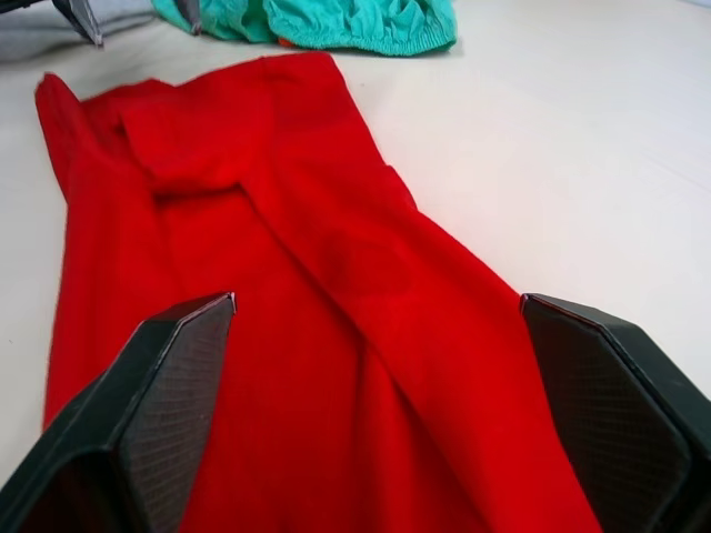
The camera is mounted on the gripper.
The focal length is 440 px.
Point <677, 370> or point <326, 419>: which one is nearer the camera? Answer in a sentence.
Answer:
Point <677, 370> sits closer.
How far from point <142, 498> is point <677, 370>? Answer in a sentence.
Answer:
The distance is about 7.7 centimeters.
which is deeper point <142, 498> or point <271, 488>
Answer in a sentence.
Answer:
Point <271, 488> is further.
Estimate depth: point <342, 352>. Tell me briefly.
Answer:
Maybe 16.8 centimeters.
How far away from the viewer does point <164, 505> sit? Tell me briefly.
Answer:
6.3 centimeters.
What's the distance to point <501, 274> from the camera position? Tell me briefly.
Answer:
Somewhere near 19.5 centimeters.
